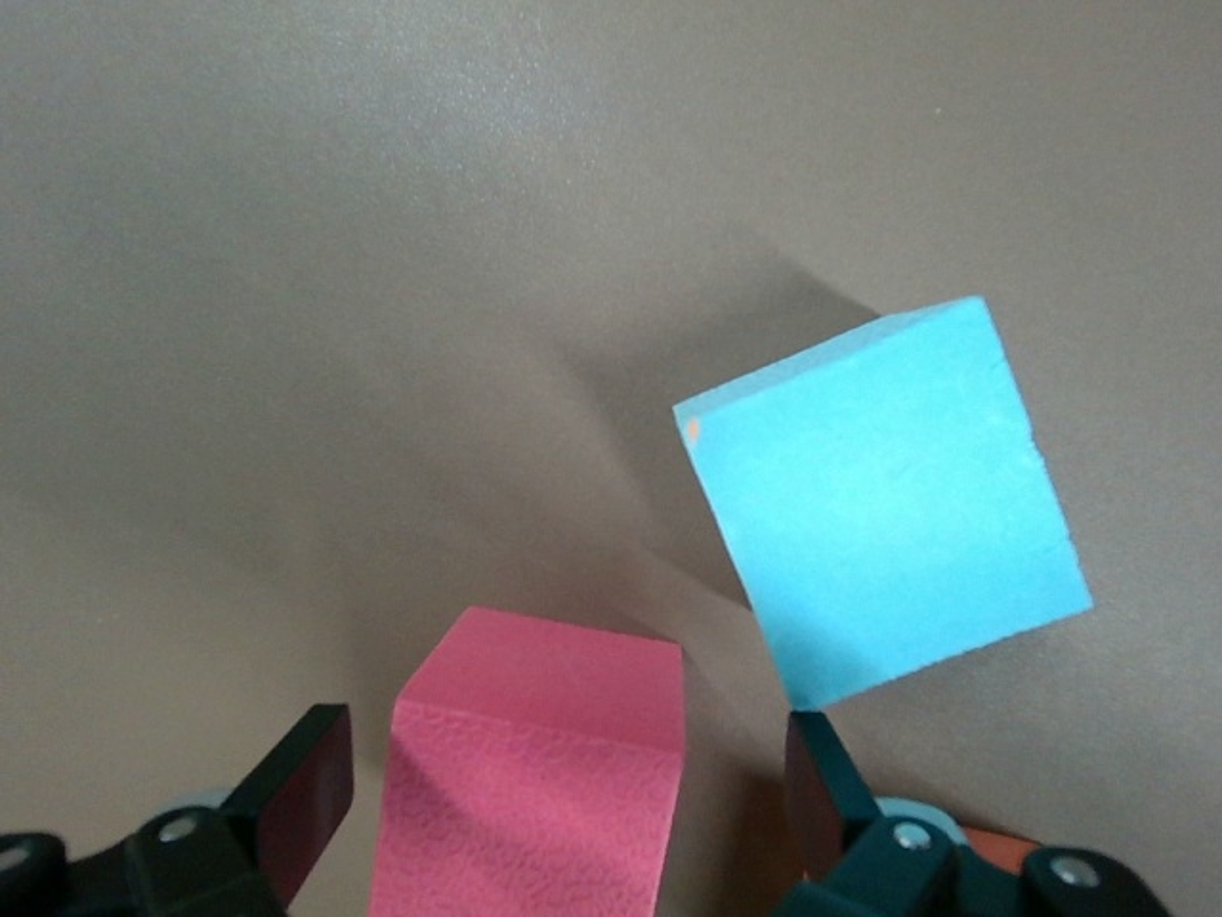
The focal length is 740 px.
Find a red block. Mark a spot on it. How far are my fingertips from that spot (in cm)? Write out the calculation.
Where the fingertips would meet: at (570, 746), depth ≈ 16.4 cm
Red block: at (535, 784), depth ≈ 14.0 cm
Forward = object depth − fingertip depth = 14.0 − 16.4 = -2.4 cm
Right of the fingertips ≈ -0.5 cm
Down from the fingertips ≈ -0.2 cm
Distance = √(forward² + right² + down²) = √((-2.4)² + (-0.5)² + (-0.2)²) = 2.5 cm
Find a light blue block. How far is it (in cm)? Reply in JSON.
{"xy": [877, 507], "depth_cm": 13.6}
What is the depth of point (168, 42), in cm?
19.2
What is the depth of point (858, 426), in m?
0.14
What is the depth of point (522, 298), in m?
0.19
